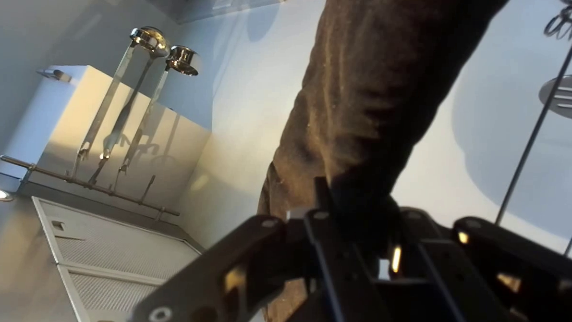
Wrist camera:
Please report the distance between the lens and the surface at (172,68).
783 mm
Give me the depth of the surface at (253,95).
872 mm
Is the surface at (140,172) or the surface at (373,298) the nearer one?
The surface at (373,298)
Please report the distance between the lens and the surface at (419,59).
107 mm
